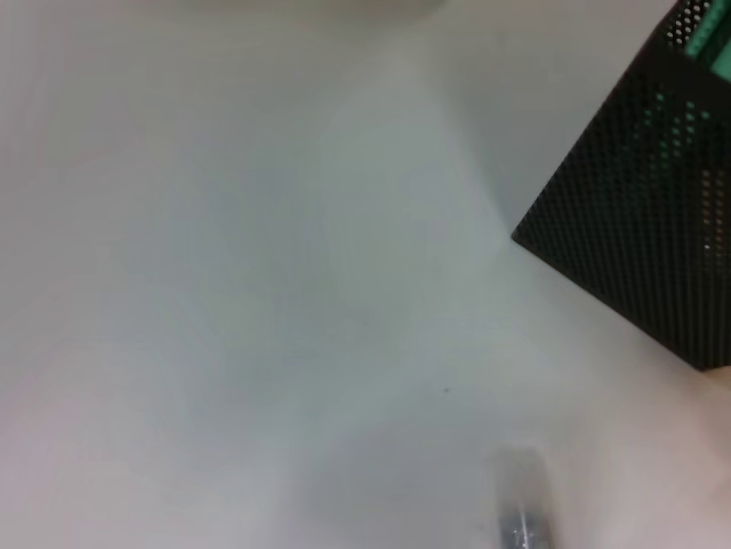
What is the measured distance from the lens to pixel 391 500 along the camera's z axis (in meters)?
0.200

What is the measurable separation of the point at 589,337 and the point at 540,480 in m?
0.045

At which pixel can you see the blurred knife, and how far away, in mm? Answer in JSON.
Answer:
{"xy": [520, 516], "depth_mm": 199}

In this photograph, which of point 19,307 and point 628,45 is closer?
point 19,307

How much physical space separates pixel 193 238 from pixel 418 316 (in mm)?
75

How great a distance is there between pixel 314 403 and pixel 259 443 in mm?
19

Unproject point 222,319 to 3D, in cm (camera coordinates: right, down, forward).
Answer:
(-4.6, 1.3, 21.1)

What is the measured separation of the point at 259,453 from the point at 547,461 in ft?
0.275

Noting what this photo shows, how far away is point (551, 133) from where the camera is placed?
0.748 feet

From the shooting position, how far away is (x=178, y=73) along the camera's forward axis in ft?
0.759

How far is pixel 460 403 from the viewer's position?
0.207m

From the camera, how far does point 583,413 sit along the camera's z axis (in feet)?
0.678

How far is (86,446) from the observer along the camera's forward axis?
202 mm

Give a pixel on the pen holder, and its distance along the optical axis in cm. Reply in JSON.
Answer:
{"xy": [640, 240], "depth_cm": 17.0}

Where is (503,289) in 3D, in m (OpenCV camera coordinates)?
(0.040, 0.004, 0.215)

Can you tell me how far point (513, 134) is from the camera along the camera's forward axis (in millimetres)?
228

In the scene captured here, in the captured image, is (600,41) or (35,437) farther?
(600,41)

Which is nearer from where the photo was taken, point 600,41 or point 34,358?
point 34,358

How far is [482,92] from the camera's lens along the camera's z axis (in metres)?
0.231
